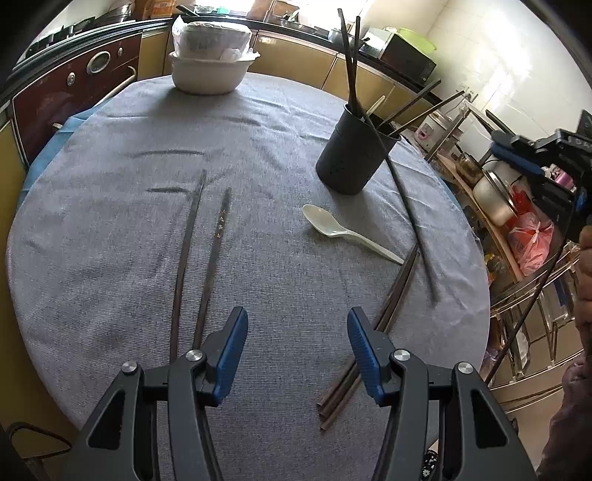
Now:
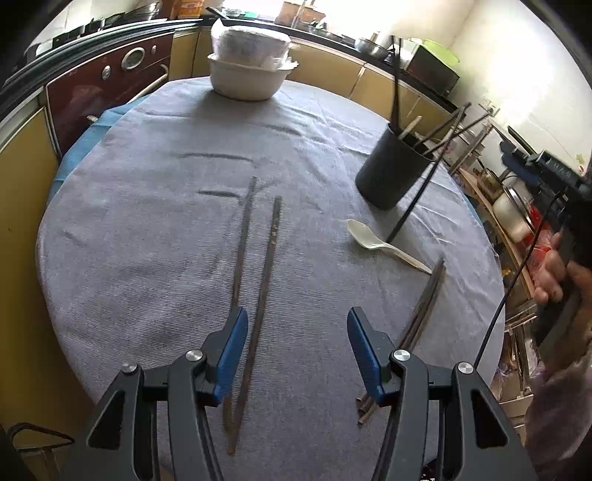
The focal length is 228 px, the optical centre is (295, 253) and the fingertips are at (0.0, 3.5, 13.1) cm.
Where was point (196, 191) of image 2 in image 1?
[145, 190]
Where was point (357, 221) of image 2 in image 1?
[317, 208]
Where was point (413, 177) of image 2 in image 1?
[378, 159]
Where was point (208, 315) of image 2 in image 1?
[151, 315]
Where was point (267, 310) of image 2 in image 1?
[211, 308]
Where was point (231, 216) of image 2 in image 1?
[178, 211]
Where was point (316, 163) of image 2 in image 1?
[273, 151]
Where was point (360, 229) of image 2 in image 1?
[319, 216]
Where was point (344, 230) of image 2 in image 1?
[300, 218]
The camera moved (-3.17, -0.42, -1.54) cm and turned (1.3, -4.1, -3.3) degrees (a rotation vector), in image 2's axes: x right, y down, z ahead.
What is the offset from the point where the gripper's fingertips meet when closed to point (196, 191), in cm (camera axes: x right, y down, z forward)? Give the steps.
Match in image 1: (145, 190)
Lens distortion: too large to triangulate
Depth ~ 21.7 cm
Right of the camera ~ -10.5 cm
Down from the camera ~ -6.5 cm
From the fingertips = (right, down, depth) - fingertips = (-10.5, -6.5, 21.7) - (0.0, 3.5, 13.1) = (-10.5, -10.0, 8.6) cm
Between the fingers? no
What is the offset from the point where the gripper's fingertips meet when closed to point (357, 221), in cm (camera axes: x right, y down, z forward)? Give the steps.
Match in image 1: (317, 208)
Lens distortion: too large to triangulate
Depth ~ 25.2 cm
Right of the camera ~ 7.1 cm
Down from the camera ~ -3.7 cm
From the fingertips = (right, down, depth) - fingertips = (7.1, -3.7, 25.2) - (0.0, 3.5, 13.1) = (7.1, -7.2, 12.1) cm
Between the fingers? no
